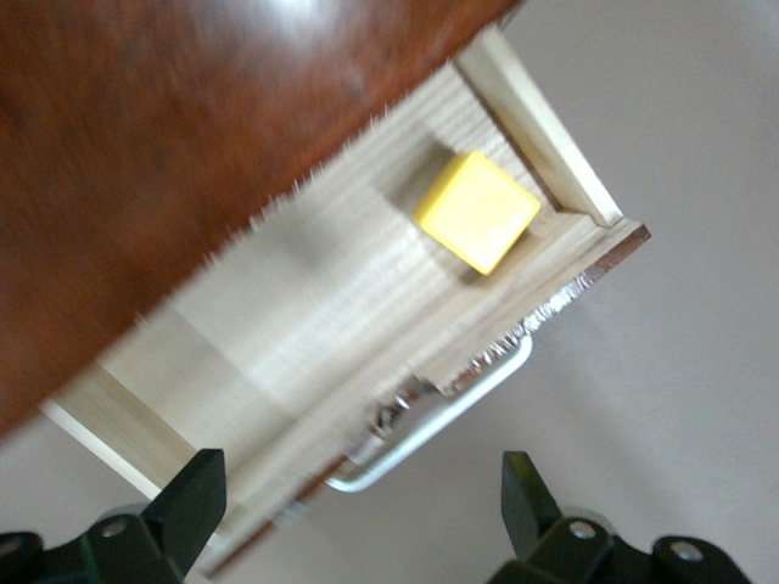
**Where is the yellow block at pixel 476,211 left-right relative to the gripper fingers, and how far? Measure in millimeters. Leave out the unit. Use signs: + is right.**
55

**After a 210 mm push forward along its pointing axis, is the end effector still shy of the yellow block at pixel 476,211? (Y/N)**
N

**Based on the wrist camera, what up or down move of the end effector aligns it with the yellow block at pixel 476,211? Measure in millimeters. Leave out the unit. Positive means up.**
100

